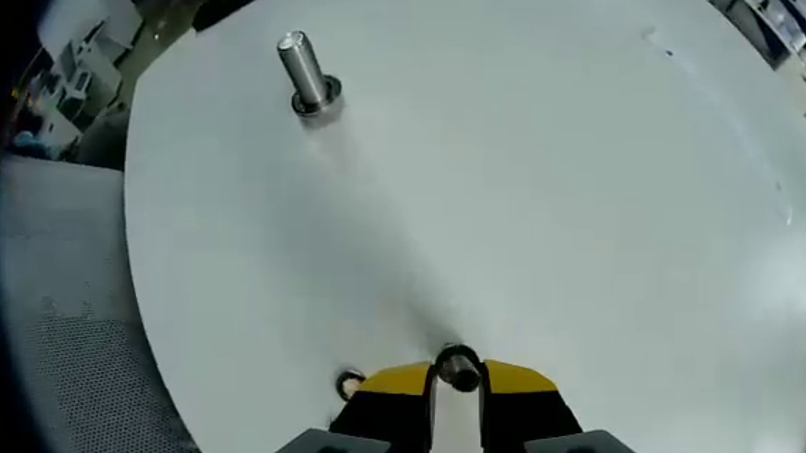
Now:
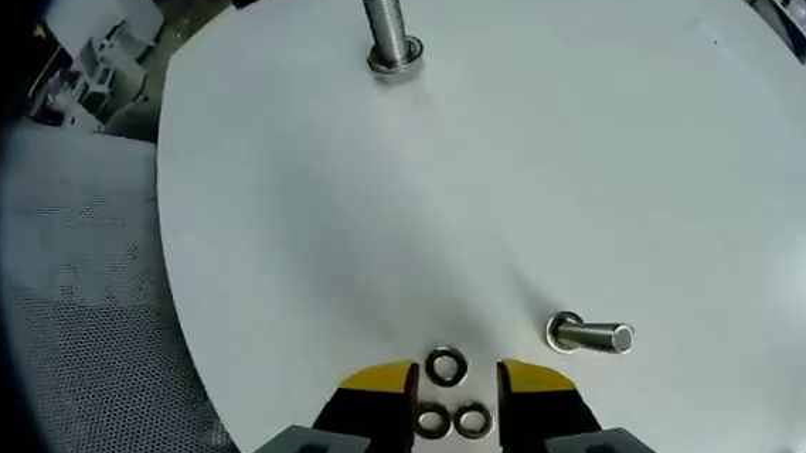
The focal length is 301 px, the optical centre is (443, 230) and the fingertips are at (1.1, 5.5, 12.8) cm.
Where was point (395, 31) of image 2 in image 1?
[312, 76]
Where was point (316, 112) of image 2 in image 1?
[252, 152]
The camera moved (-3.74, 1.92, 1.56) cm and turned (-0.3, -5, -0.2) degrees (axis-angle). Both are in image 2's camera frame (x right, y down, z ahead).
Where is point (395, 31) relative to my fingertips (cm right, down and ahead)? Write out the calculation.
Match in image 1: (312, 76)
Lens distortion: too large to triangulate
Depth by eye ≈ 13.9 cm
Right of the camera ≈ -2.7 cm
Down from the camera ≈ -11.1 cm
Offset = (right, down, depth) - fingertips = (-2.7, -11.1, 13.9) - (1.1, 5.5, 12.8) = (-3.8, -16.6, 1.1) cm
If I closed now, would that point be between the fingertips? no
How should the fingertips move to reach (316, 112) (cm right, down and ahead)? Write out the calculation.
Match in image 1: (252, 152)
Lens distortion: significant, but it mostly cancels in the depth
With the camera's turn undone = (252, 152) rotated by (0.3, 5, 0.2) degrees = (287, 154)
Shift in y = 154 - 112 = 42 px
Pixels from centre = 154 - 230 = -76 px
Depth = (focal length × move down - pixels from centre × move ahead) / shift = (301 × 1.92 - (-76) × 1.56) / 42 = (577.92 - (-118.56)) / 42 = 696.48 / 42 = 16.6 cm
Right of the camera ≈ -8.0 cm
Down from the camera ≈ -7.4 cm
Offset = (right, down, depth) - fingertips = (-8.0, -7.4, 16.6) - (1.1, 5.5, 12.8) = (-9.1, -12.9, 3.8) cm
If I closed now, would that point be between the fingertips? no
